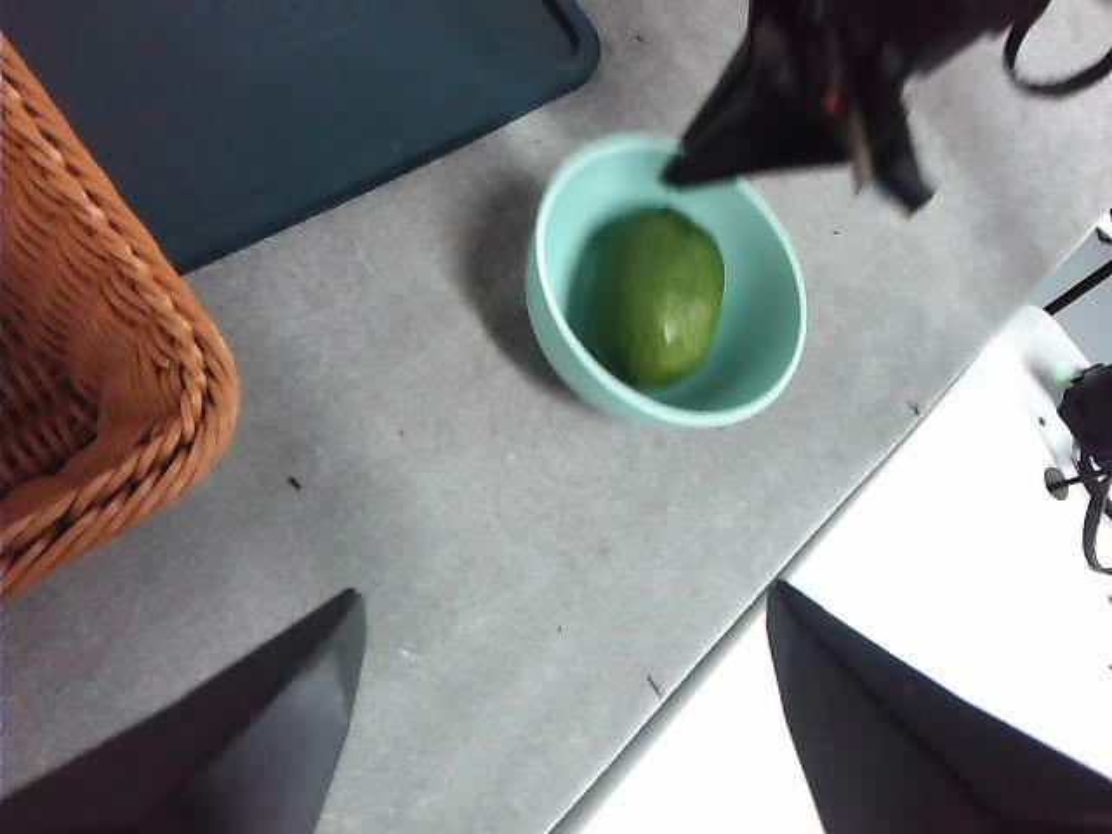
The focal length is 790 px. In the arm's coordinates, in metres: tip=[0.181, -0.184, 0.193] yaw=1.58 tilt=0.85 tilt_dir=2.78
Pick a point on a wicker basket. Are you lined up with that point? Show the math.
Wicker basket: at (117, 372)
Going straight down, the gripper lands at: (383, 697)
Offset right in the picture: about -0.095 m
Offset up in the picture: about 0.088 m
Picture right, in the arm's axes = (cos(yaw), sin(yaw)) = (cos(1.58), sin(1.58)) = (-0.009, 1.000)
Picture up, in the arm's axes = (-sin(yaw), cos(yaw)) = (-1.000, -0.009)
Move = offset right * picture right + offset up * picture up = -0.095 * (-0.009, 1.000) + 0.088 * (-1.000, -0.009) = (-0.087, -0.096) m
Goal = tip + move = (0.181, -0.184) + (-0.087, -0.096) = (0.094, -0.280) m
Distance to move = sqrt((-0.087)^2 + (-0.096)^2) = 0.130 m
Lined up (within 0.02 m)? 0.130 >= 0.02, so no
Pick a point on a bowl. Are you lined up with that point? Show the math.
Bowl: at (612, 181)
Going straight down, the gripper lands at: (383, 697)
Offset right in the picture: about 0.066 m
Offset up in the picture: about 0.197 m
Picture right, in the arm's axes = (cos(yaw), sin(yaw)) = (cos(1.58), sin(1.58)) = (-0.009, 1.000)
Picture up, in the arm's axes = (-sin(yaw), cos(yaw)) = (-1.000, -0.009)
Move = offset right * picture right + offset up * picture up = 0.066 * (-0.009, 1.000) + 0.197 * (-1.000, -0.009) = (-0.198, 0.064) m
Goal = tip + move = (0.181, -0.184) + (-0.198, 0.064) = (-0.017, -0.120) m
Distance to move = sqrt((-0.198)^2 + 0.064^2) = 0.208 m
Lined up (within 0.02 m)? 0.208 >= 0.02, so no
